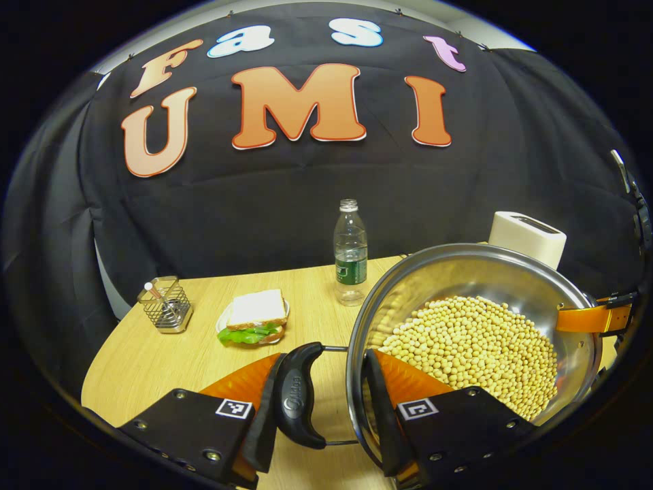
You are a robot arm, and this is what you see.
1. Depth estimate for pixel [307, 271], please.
22.2 in
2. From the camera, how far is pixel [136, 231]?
21.7 in
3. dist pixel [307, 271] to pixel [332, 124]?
17.4 in
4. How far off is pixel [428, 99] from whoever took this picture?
17.6 in
